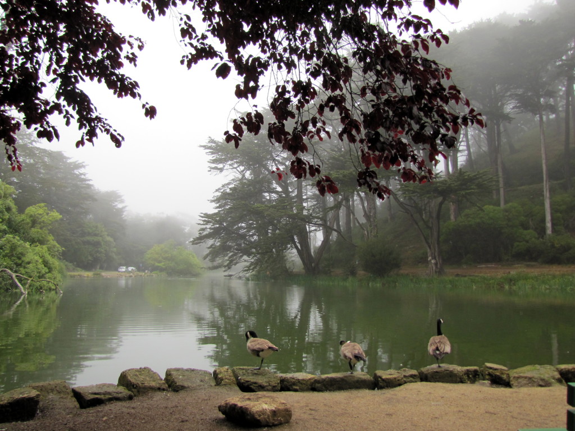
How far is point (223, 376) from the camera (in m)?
4.80
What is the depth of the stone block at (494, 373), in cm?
471.9
